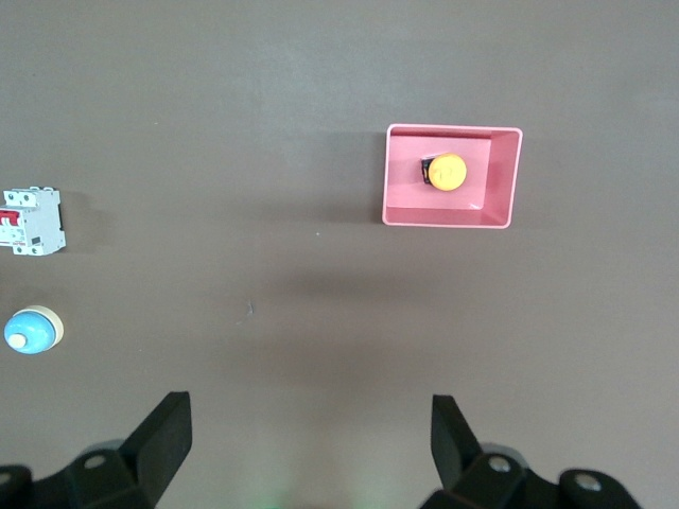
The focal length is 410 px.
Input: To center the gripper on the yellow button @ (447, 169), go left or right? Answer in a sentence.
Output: From the hand's current position, the yellow button @ (447, 169) is to the right.
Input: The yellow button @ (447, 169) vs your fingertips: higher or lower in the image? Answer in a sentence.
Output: The yellow button @ (447, 169) is higher in the image.
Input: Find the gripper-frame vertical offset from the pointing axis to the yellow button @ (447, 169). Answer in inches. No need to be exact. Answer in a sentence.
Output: The up/down offset of the yellow button @ (447, 169) from the tool axis, in the gripper frame, is 5 inches up.
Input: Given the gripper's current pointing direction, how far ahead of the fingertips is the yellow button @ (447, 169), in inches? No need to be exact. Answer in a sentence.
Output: The approach-axis offset between the TCP and the yellow button @ (447, 169) is 11 inches.
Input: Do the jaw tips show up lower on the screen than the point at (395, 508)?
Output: No.
